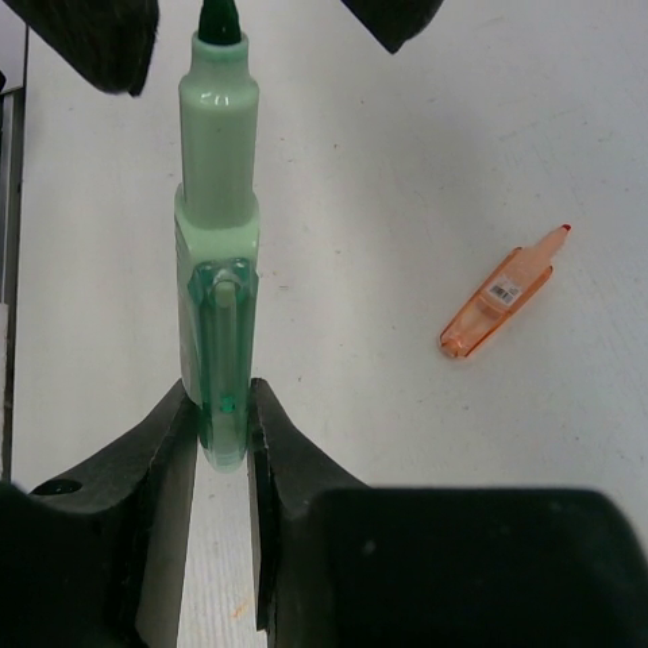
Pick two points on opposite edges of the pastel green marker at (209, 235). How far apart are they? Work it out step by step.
Actual size ≈ 1.4 cm
Opposite edges: (176, 235), (258, 235)
Apparent size = 258 − 176 = 82 px
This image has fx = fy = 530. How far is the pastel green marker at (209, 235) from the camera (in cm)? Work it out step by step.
Depth = focal length × actual size ÷ apparent size = 530 × 1.4 ÷ 82 = 9.0 cm
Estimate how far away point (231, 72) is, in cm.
7.7
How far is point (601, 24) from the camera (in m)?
0.398
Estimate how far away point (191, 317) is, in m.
0.099
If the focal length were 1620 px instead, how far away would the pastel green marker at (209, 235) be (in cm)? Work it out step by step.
Depth = focal length × actual size ÷ apparent size = 1620 × 1.4 ÷ 82 = 27.7 cm
